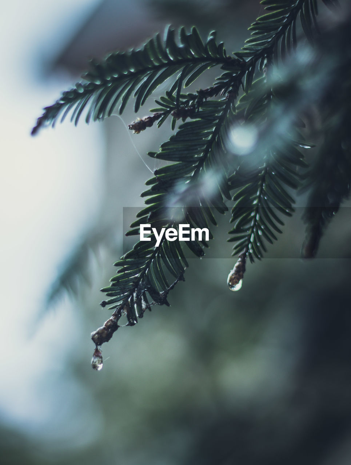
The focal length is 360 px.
From this vantage point, how far off is the pine branch @ column 138, row 75? -> 131 millimeters.
